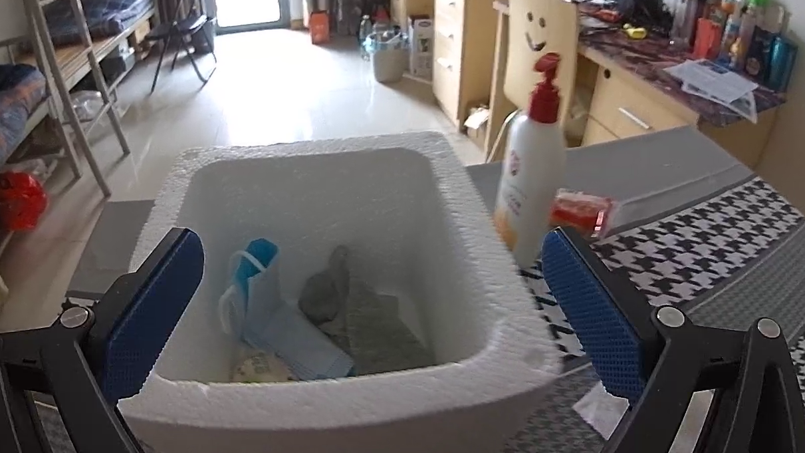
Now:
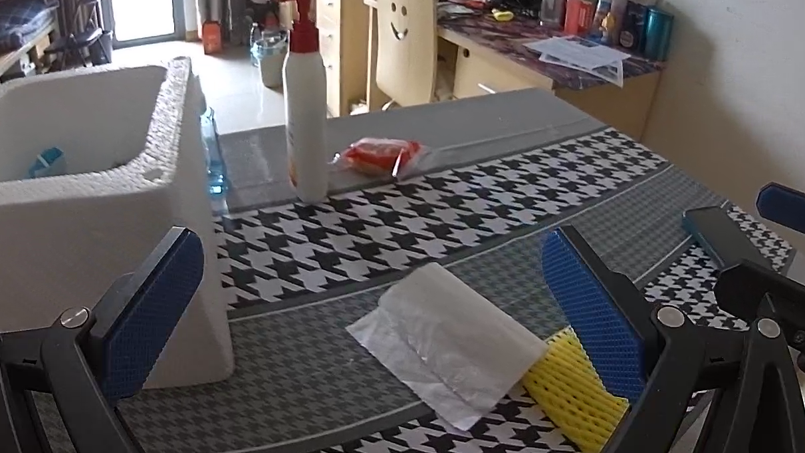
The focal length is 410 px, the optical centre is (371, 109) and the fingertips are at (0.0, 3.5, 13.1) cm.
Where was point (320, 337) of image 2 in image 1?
[550, 418]
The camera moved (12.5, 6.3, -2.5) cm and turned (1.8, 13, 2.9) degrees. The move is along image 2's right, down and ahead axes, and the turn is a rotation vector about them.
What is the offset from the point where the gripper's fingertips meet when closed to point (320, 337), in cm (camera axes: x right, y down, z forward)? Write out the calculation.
Same point in image 1: (550, 418)
Lens distortion: too large to triangulate
Depth by eye ≈ 25.3 cm
Right of the camera ≈ -3.6 cm
Down from the camera ≈ 15.9 cm
From the fingertips = (right, down, depth) − fingertips = (-3.6, 15.9, 25.3) − (0.0, 3.5, 13.1) = (-3.6, 12.4, 12.2) cm
Between the fingers? no
